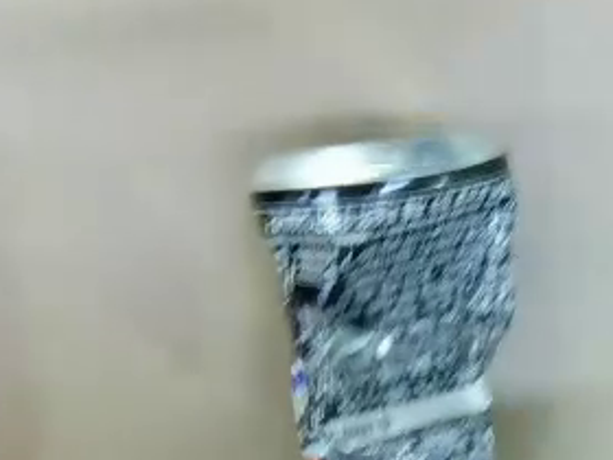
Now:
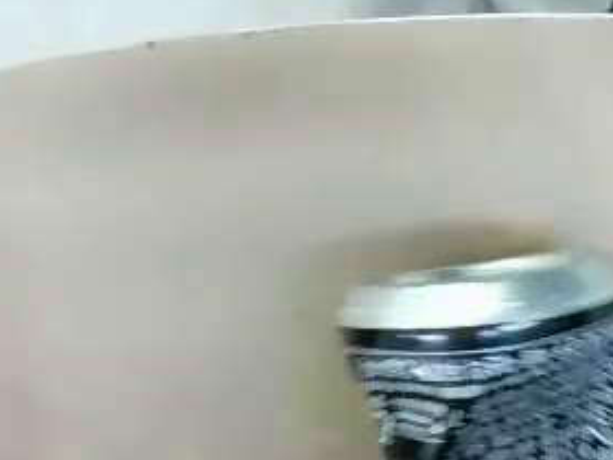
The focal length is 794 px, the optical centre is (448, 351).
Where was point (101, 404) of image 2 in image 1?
[65, 277]
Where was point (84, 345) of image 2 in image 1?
[51, 225]
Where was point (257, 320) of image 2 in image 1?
[201, 203]
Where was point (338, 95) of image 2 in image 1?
[276, 12]
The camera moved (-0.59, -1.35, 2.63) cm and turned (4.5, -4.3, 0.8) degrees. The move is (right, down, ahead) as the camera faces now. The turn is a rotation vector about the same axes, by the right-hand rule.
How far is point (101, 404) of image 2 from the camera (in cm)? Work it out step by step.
Same point in image 1: (65, 277)
Lens distortion: too large to triangulate
Estimated depth ≈ 15.5 cm
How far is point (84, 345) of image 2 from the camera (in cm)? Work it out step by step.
Same point in image 1: (51, 225)
Lens distortion: too large to triangulate
Estimated depth ≈ 15.3 cm
